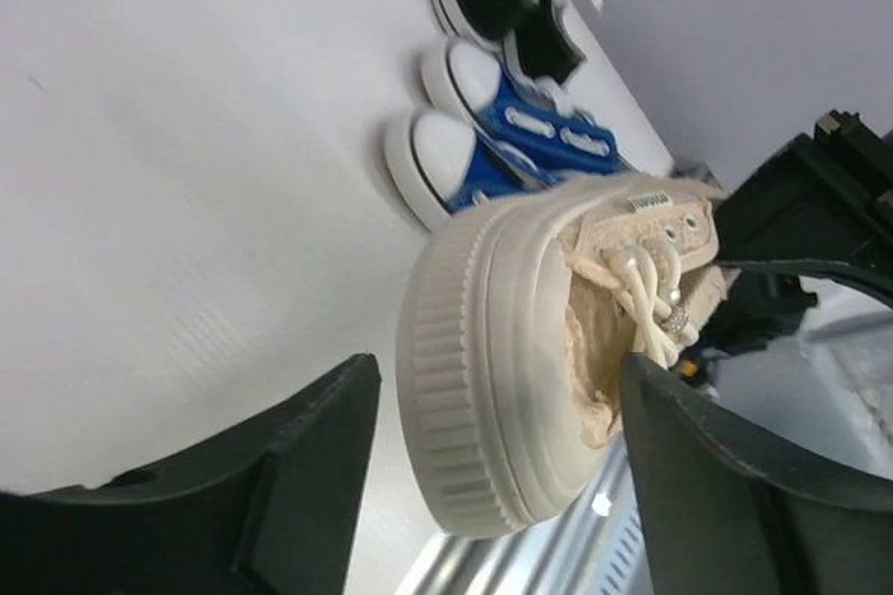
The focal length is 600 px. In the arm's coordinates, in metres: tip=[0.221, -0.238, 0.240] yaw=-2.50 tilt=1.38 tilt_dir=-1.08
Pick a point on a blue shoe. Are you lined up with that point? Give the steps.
Blue shoe: pixel (530, 116)
Spot straight below the gripper: (448, 389)
Offset right in the picture ≈ 0.155 m
Offset up in the picture ≈ 0.292 m
Picture right, in the arm's axes = (cos(yaw), sin(yaw)) = (cos(-2.50), sin(-2.50)) = (-0.801, -0.598)
Picture up, in the arm's axes = (-sin(yaw), cos(yaw)) = (0.598, -0.801)
Move = offset right × picture right + offset up × picture up = 0.155 × (-0.801, -0.598) + 0.292 × (0.598, -0.801) = (0.050, -0.327) m
Goal = tip + move = (0.221, -0.238) + (0.050, -0.327) = (0.271, -0.565) m
Length of the move = √(0.050² + (-0.327)²) = 0.331 m
Lined up (within 0.02 m)? 0.331 ≥ 0.02, so no
